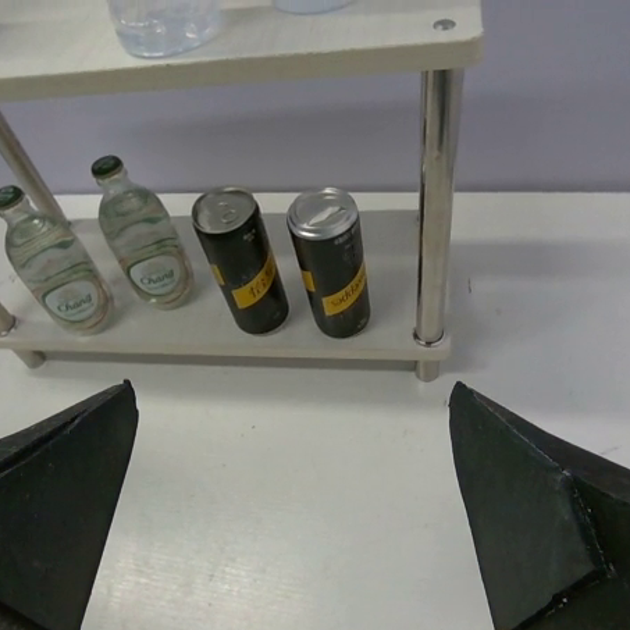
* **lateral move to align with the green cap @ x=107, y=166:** left: 171 mm
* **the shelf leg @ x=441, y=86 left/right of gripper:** right
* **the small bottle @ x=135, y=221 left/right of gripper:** left
